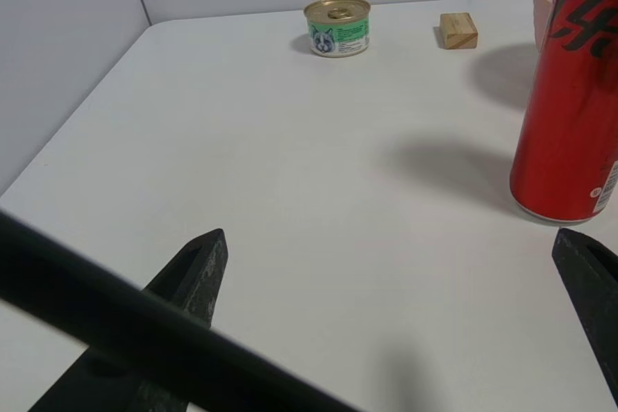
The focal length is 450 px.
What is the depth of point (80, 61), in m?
0.42
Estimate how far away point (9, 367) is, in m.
0.21
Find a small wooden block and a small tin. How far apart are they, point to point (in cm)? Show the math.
Small wooden block: at (457, 26), depth ≈ 44.1 cm
Small tin: at (344, 33), depth ≈ 42.6 cm
Difference in the image plane ≈ 11.3 cm
Depth difference = 44.1 − 42.6 = 1.5 cm
Distance = √(difference in the image plane² + depth difference²) = √(11.3² + 1.5²) = 11.4 cm
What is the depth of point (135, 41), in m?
0.52
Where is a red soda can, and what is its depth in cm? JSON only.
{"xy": [612, 40], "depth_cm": 18.4}
